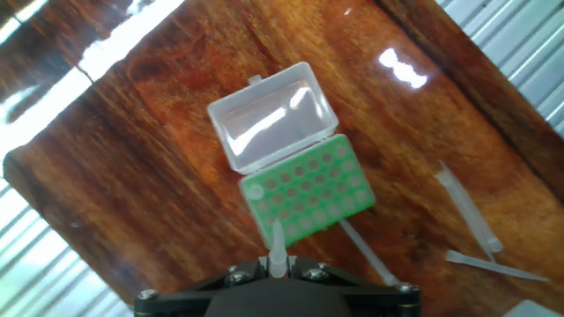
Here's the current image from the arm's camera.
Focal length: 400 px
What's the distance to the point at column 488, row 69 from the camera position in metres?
0.573

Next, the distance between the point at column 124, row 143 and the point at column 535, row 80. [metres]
0.591

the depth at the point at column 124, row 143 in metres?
0.555

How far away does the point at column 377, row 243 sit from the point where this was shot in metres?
0.567

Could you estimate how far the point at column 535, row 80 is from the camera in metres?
0.577

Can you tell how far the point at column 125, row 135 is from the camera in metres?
0.555

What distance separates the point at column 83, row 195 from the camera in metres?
0.553

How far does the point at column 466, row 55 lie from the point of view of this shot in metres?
0.572

